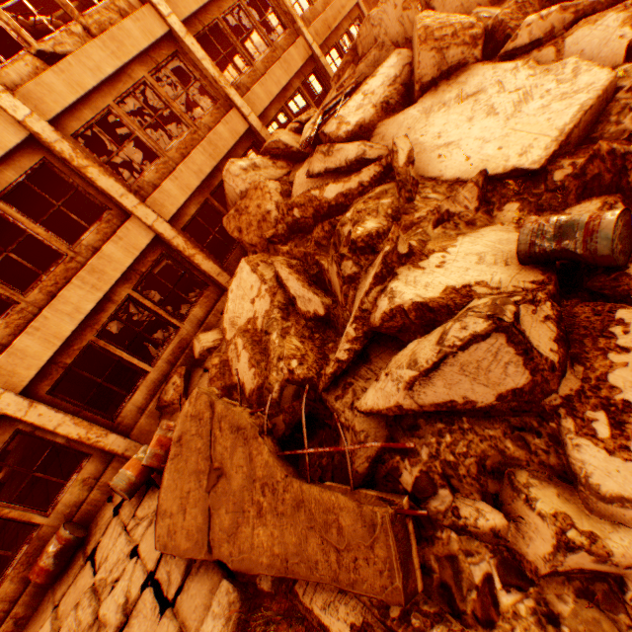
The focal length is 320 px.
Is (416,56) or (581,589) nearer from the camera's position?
(581,589)

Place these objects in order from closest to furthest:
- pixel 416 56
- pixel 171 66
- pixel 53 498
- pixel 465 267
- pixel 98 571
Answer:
pixel 465 267
pixel 98 571
pixel 416 56
pixel 53 498
pixel 171 66

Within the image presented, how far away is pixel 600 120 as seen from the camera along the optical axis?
194 inches

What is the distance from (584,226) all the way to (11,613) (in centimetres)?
1146

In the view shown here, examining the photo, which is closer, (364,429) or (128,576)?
(364,429)

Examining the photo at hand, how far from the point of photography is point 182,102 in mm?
16609

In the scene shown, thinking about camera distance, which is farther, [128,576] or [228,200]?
[228,200]

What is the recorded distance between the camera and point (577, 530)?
233 centimetres

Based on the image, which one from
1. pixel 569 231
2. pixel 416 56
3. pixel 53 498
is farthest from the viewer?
pixel 53 498

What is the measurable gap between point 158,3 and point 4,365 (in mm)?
9891

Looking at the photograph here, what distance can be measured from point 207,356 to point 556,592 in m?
7.57

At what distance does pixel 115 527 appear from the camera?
6367mm

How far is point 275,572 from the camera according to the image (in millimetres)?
3104

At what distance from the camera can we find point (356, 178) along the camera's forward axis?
20.6 feet

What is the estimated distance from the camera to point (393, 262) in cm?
405

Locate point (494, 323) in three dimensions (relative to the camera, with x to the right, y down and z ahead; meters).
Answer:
(1.48, 0.06, 2.62)

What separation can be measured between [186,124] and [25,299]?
623cm

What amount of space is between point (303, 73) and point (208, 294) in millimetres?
9598

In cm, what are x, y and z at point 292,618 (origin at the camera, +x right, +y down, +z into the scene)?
(-25, 323, 338)

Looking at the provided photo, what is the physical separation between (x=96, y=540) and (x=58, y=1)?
12048 mm

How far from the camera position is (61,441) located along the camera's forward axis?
6957mm

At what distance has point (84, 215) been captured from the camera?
13602mm

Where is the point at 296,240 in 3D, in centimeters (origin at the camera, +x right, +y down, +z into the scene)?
(-41, -161, 674)
